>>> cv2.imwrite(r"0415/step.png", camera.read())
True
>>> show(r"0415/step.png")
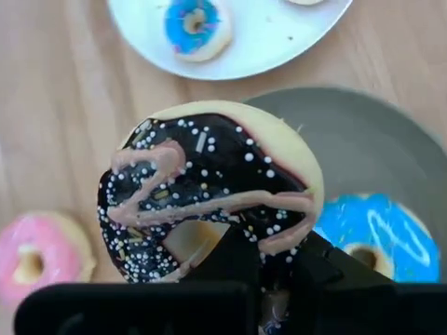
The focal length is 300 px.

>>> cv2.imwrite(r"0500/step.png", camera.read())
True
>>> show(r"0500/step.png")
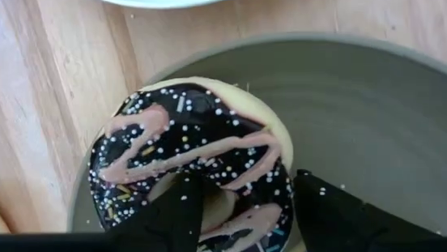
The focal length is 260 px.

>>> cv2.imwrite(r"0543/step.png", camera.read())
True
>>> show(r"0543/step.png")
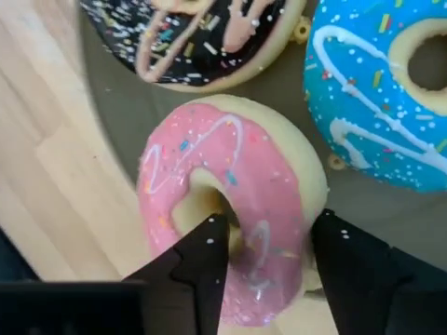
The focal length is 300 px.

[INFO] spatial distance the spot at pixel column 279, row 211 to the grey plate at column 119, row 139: 4.6 inches.
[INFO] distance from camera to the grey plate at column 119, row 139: 6.9 inches.
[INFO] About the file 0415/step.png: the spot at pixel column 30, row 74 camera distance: 11.0 inches.
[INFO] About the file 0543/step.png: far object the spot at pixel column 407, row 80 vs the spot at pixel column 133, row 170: The spot at pixel column 133, row 170.
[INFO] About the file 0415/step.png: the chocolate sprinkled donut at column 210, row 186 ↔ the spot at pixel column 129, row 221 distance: 1.1 inches.
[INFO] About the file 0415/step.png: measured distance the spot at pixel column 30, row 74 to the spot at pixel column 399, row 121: 12.2 inches.
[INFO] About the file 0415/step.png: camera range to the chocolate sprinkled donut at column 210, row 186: 3.0 inches.
